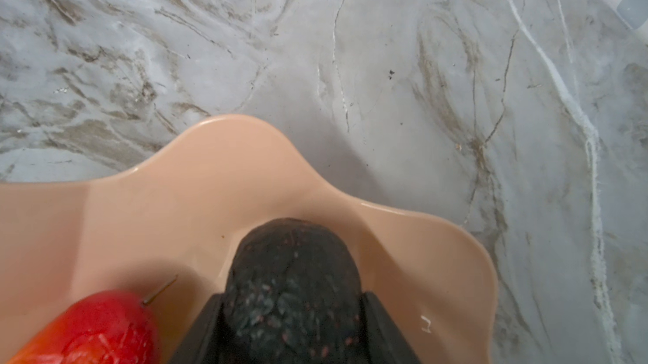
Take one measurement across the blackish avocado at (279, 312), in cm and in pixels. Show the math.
Physical size ≈ 3.7 cm
Opposite edges: (222, 312), (361, 312)
Apparent size = 361 − 222 = 139 px
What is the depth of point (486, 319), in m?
0.108
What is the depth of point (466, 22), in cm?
22.7
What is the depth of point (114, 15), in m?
0.181
